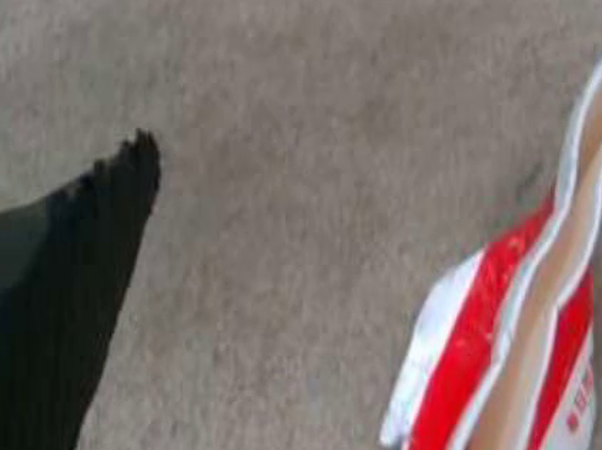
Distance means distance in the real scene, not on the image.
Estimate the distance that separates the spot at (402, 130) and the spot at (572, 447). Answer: 152 millimetres.
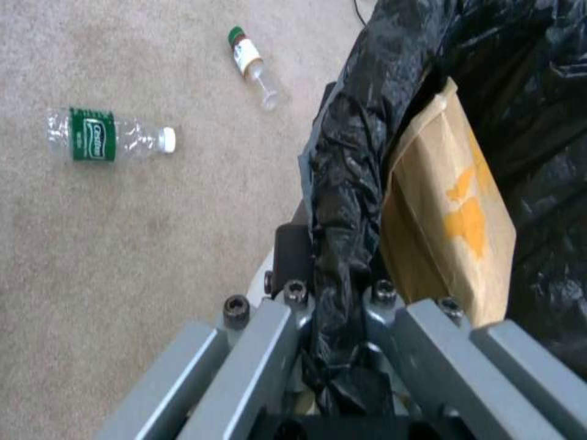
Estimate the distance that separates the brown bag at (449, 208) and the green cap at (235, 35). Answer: 669 millimetres.
